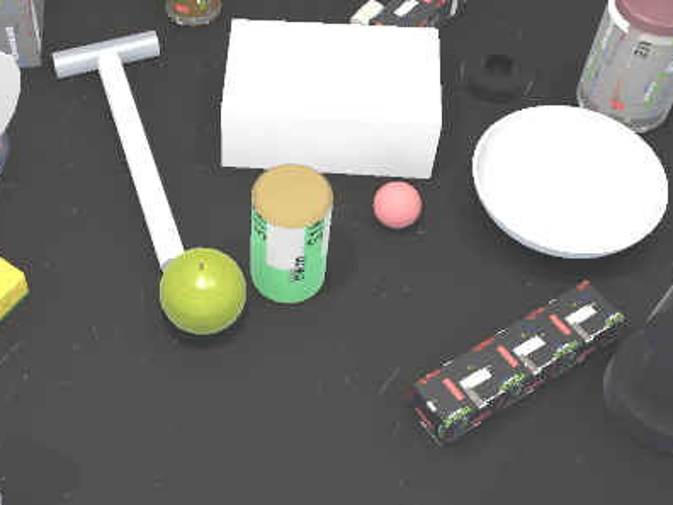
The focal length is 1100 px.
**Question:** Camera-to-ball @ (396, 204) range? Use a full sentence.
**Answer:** As far as I can tell, the ball @ (396, 204) is 1.001 m from the camera.

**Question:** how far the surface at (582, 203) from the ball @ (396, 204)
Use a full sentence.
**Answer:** Going straight from the surface at (582, 203) to the ball @ (396, 204) covers 0.181 m.

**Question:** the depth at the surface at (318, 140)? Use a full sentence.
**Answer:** Looking through the camera, the surface at (318, 140) is about 1.025 m away.

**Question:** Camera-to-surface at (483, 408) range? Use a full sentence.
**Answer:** Seen from the camera, the surface at (483, 408) lies at a depth of 0.903 m.

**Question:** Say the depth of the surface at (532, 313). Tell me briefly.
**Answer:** The camera depth at the surface at (532, 313) is 0.948 m.

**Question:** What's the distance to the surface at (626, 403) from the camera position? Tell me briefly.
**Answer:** The surface at (626, 403) is at a depth of 0.913 m.

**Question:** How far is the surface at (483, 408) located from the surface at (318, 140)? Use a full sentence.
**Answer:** The estimated distance from the surface at (318, 140) to the surface at (483, 408) is 0.289 m.

